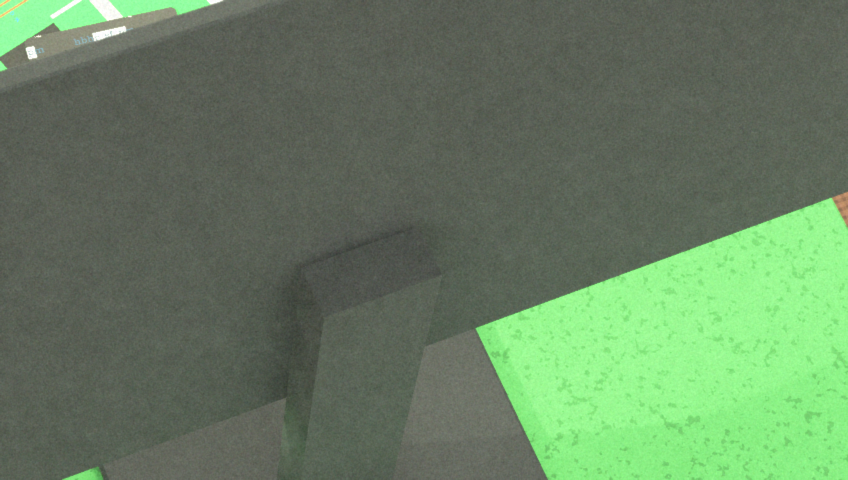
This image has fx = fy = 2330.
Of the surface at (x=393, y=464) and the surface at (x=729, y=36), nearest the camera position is the surface at (x=729, y=36).
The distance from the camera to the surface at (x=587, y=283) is 1.167 meters.
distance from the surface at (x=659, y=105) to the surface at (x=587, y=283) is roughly 0.180 meters
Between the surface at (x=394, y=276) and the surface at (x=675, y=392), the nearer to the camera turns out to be the surface at (x=394, y=276).
